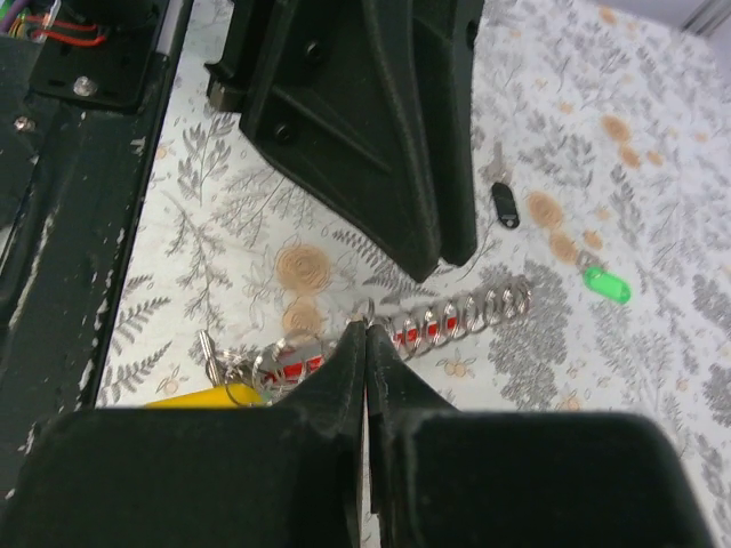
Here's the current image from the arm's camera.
Query: Pixel column 70, row 387 is how far from the camera? No need to be exact.
Result: 25 cm
Query: In this image, which is closer: pixel column 579, row 383 or pixel column 183, row 360?
Result: pixel column 183, row 360
Query: Pixel column 167, row 98 — depth? No need to be exact.
Result: 35 cm
Query: Check: pixel column 579, row 210 nearer than 100 cm to camera? (Y/N)
Result: Y
Query: the depth at pixel column 657, row 101? No need to be exact.
Result: 55 cm
Query: How far off is pixel column 65, row 182 from whoever took this picture? No need to be exact.
Result: 30 cm
Query: Not the pixel distance, the real one: how far is pixel column 579, row 383 from pixel column 70, row 387? No need to be exact.
Result: 35 cm
Query: What is the true 3D distance from pixel column 167, row 98 to pixel column 579, row 210? No need to be exact.
Result: 38 cm
